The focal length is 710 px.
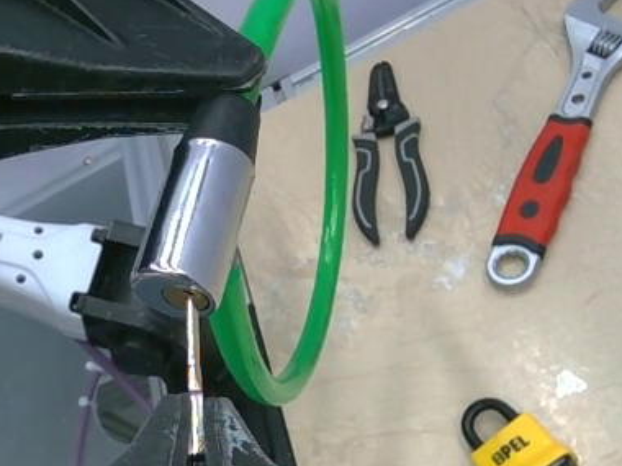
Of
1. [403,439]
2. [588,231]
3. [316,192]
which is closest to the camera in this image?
[403,439]

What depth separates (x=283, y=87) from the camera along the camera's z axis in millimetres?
697

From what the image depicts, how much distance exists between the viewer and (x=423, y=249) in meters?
0.531

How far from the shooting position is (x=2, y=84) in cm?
17.2

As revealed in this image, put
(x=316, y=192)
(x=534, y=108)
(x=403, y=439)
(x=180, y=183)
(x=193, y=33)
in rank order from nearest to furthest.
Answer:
(x=180, y=183)
(x=193, y=33)
(x=403, y=439)
(x=534, y=108)
(x=316, y=192)

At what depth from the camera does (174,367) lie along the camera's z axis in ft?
1.493

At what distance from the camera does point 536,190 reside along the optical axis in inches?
19.89

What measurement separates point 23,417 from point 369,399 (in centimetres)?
30.2

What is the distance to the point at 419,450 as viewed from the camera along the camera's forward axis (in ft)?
1.496

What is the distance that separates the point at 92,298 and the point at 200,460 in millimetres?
328

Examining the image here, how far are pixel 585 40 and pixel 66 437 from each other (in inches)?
19.64

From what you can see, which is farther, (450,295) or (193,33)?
(450,295)

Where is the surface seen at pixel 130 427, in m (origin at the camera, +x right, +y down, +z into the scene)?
(-0.140, 0.151, 0.528)

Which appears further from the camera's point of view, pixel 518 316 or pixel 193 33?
pixel 518 316

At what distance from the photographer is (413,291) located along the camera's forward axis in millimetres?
516

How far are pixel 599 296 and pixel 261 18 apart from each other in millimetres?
338

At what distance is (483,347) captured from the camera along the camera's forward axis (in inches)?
18.78

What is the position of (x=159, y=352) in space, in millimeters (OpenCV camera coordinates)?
(-93, 73, 424)

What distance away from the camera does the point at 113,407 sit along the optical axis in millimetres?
542

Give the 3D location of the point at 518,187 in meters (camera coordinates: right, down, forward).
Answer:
(0.138, -0.030, 0.513)

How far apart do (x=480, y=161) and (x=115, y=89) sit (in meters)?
0.410

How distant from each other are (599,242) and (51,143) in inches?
15.40

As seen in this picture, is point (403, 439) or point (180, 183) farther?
point (403, 439)
